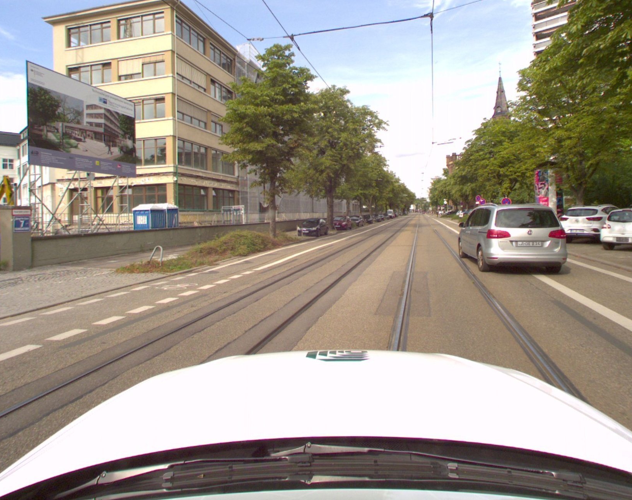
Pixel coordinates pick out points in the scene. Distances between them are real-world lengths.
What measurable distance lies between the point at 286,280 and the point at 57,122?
11.3 meters

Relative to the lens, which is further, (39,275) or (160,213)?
(160,213)

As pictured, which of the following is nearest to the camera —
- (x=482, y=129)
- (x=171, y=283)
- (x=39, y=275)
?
(x=171, y=283)

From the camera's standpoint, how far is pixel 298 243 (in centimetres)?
2325

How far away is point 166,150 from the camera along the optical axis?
3336 centimetres

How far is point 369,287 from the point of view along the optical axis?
7811mm

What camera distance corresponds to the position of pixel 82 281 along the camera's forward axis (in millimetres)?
10560

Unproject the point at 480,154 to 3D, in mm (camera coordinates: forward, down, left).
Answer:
(37138, -9654, -16952)

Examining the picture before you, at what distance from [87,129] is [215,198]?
3114cm

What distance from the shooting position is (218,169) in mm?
42170

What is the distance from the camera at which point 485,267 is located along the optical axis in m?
8.83

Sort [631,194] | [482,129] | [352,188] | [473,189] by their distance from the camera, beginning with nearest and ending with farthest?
[631,194]
[482,129]
[352,188]
[473,189]

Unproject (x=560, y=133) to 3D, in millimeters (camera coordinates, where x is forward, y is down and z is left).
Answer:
(16637, -5399, -11468)

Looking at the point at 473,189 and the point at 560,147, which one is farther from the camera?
the point at 473,189

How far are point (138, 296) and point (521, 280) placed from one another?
26.5 feet

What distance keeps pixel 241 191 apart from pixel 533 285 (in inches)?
1573

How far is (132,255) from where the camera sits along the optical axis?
16134 millimetres

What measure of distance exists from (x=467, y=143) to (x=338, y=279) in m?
34.5

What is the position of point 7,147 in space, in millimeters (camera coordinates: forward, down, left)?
(77765, -20861, 63136)

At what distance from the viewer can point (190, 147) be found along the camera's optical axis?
1484 inches

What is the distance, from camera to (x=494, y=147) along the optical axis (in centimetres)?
3484

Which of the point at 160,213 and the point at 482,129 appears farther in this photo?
the point at 482,129

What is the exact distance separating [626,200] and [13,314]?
32.1 meters
